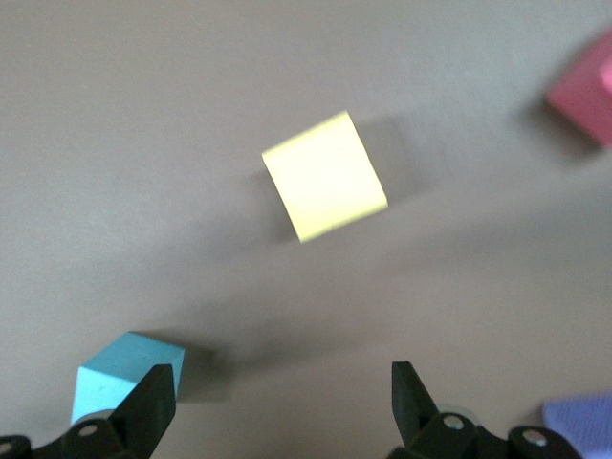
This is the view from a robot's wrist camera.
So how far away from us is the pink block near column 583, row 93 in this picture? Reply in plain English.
From the viewpoint of this photo, the pink block near column 583, row 93 is 0.226 metres away.

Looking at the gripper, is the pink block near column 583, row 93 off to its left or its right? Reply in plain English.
Relative to the end effector, the pink block near column 583, row 93 falls on the right.

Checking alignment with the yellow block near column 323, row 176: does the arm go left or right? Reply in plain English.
Relative to my fingers, the yellow block near column 323, row 176 is on my right.

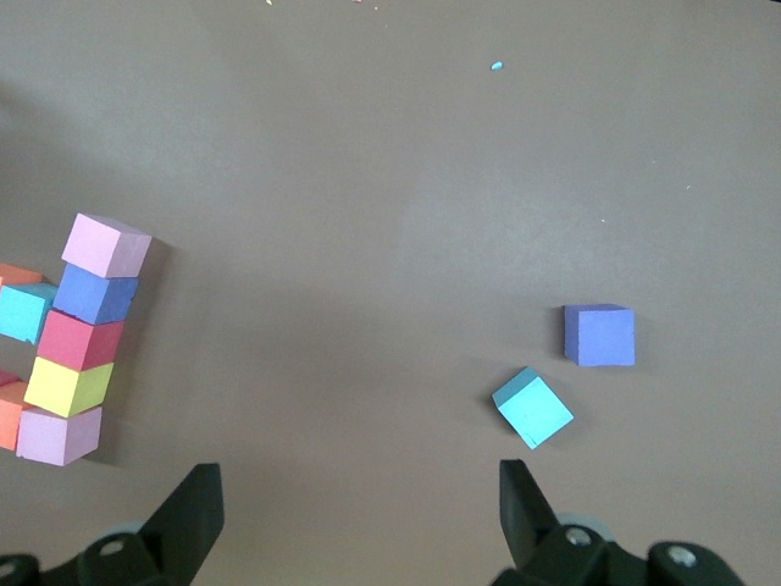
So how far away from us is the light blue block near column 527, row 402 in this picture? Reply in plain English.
From the viewpoint of this photo, the light blue block near column 527, row 402 is 0.521 metres away.

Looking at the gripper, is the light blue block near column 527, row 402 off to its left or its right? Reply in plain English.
Relative to the end effector, the light blue block near column 527, row 402 falls on the right.

